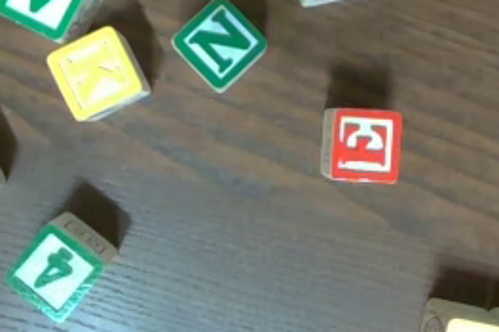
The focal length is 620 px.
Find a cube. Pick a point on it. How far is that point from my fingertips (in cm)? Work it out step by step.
Where the fingertips would meet: at (275, 308), depth: about 9.5 cm
Cube: at (59, 266), depth: about 24.6 cm
Ahead = object depth - fingertip depth = 24.6 - 9.5 = 15.1 cm
Right of the fingertips: about -8.8 cm
Down from the fingertips: about 3.7 cm
Straight-line distance = sqrt(ahead^2 + right^2 + down^2) = sqrt(15.1^2 + (-8.8)^2 + 3.7^2) = 17.9 cm
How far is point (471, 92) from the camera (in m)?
0.296
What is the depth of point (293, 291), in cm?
28.4
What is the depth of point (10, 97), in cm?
27.7
